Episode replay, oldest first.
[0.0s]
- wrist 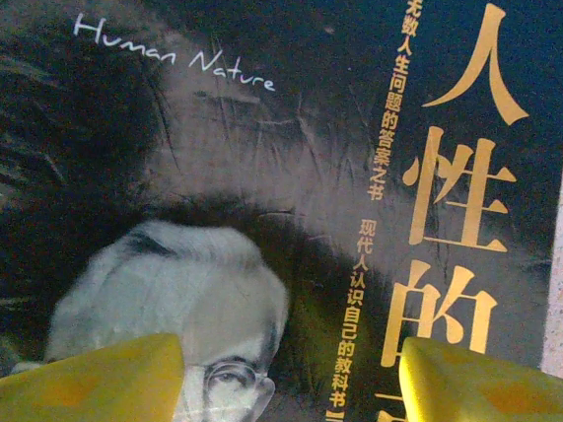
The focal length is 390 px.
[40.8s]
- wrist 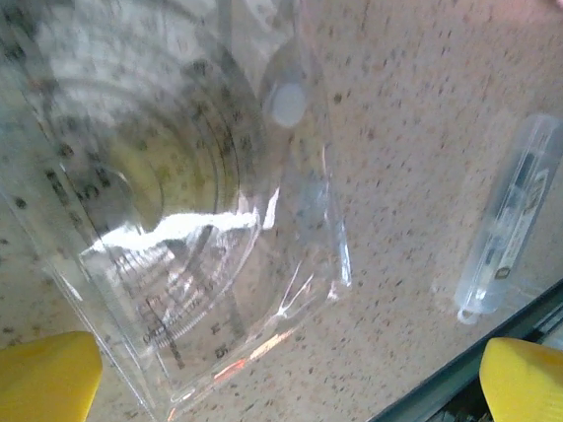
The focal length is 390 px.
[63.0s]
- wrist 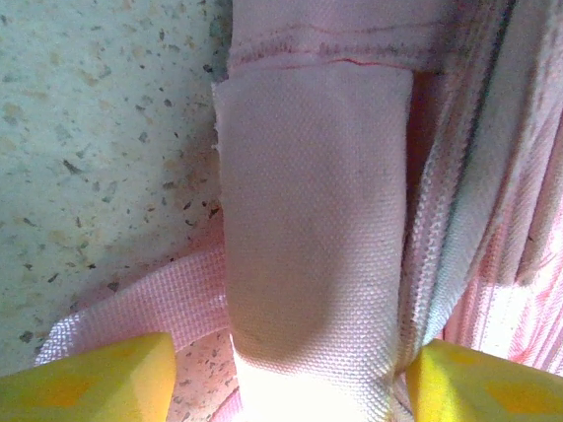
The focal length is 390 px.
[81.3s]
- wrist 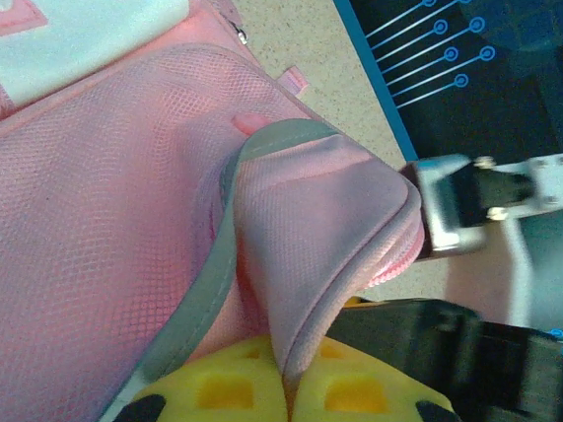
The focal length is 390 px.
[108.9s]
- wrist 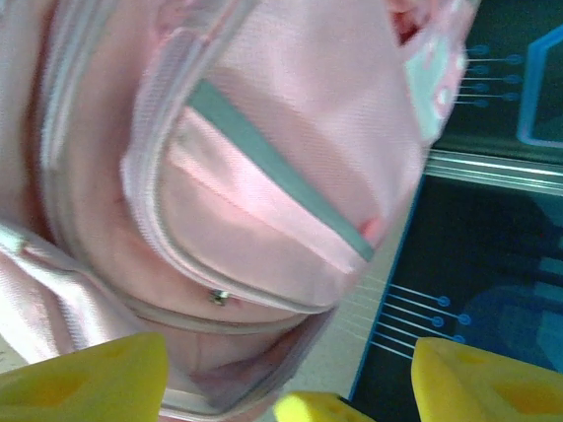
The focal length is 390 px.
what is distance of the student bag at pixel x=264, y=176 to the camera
15.6 cm
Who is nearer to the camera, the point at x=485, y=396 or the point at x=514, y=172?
the point at x=485, y=396
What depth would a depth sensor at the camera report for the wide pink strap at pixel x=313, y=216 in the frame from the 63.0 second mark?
7.5 cm
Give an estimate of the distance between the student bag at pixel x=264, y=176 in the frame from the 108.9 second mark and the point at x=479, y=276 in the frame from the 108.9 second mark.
61.9 cm
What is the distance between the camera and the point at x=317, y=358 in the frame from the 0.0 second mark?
10.4 cm
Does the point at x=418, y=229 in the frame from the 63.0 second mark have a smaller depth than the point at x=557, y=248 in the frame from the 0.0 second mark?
yep
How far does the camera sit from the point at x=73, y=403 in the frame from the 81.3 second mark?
9.9 cm
